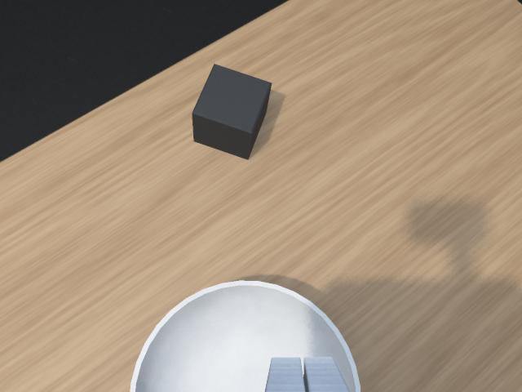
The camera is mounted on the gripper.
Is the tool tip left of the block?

No

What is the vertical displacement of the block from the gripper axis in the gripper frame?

Up by 2.5 inches

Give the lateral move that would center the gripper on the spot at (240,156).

Left by 1.1 inches

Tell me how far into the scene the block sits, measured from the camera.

14.9 inches

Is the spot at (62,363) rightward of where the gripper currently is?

No

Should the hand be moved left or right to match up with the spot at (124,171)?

Left

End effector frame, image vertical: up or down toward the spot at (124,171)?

Up

